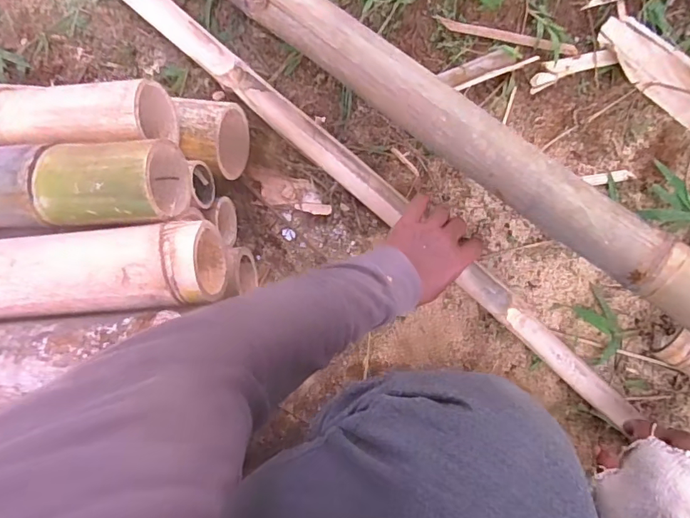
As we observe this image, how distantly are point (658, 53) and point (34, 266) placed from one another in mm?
716

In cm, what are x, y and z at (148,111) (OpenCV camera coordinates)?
(-19.7, -14.7, 50.2)

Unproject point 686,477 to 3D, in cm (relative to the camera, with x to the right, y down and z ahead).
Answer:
(33.3, 21.3, 43.9)

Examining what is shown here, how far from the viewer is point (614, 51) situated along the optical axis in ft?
1.913

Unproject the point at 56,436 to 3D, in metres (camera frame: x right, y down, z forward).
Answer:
(-0.105, 0.066, 0.178)

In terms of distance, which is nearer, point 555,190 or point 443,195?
point 555,190

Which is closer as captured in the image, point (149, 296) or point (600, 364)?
point (149, 296)

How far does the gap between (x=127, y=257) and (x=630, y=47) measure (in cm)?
62.3

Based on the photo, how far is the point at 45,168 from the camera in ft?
1.462

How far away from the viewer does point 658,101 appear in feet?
1.950

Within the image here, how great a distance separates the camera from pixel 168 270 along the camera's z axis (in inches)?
16.23

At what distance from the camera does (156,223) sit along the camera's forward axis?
0.441 m

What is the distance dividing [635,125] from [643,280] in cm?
25.4

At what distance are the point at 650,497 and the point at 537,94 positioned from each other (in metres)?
0.472

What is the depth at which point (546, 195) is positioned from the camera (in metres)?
0.461

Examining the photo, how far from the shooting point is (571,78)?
1.977ft

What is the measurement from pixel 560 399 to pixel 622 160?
306mm

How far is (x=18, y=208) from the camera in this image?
0.453 metres

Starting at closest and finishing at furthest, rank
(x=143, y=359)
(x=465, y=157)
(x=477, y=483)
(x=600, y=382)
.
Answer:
(x=477, y=483), (x=143, y=359), (x=465, y=157), (x=600, y=382)

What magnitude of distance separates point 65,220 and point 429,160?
41.4cm

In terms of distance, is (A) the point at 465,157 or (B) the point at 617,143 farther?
(B) the point at 617,143

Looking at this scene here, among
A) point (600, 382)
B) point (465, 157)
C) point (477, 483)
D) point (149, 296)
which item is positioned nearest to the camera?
point (477, 483)

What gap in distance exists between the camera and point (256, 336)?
30.4 centimetres
